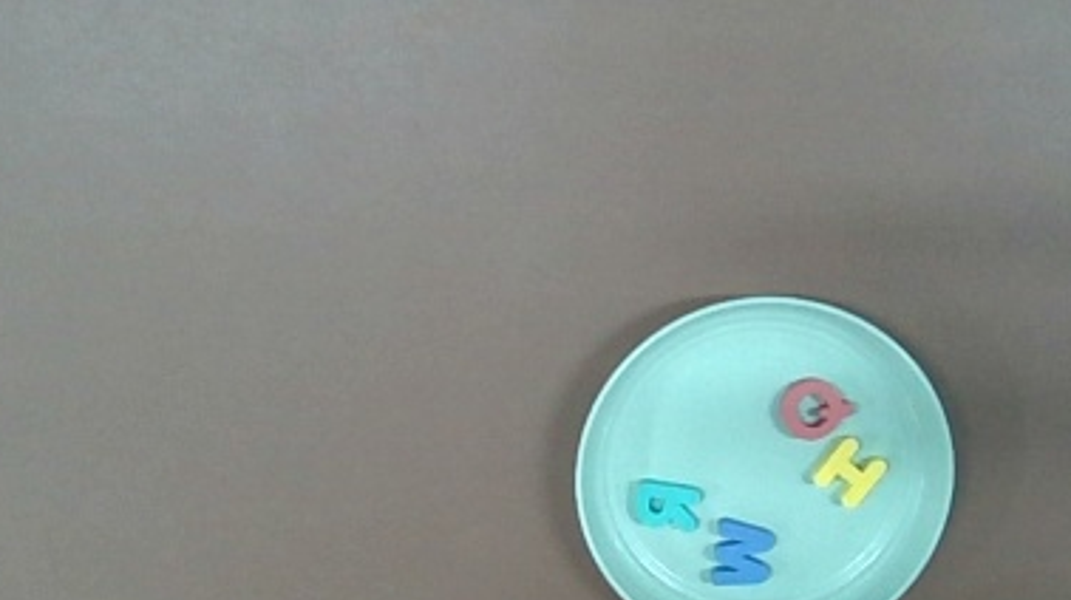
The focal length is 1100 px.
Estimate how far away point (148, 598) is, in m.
0.621
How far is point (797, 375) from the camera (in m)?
0.591
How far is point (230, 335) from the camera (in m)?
0.588
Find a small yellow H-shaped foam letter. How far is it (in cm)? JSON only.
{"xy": [840, 465], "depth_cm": 59.5}
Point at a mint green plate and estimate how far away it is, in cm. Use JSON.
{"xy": [709, 516], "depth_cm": 60.9}
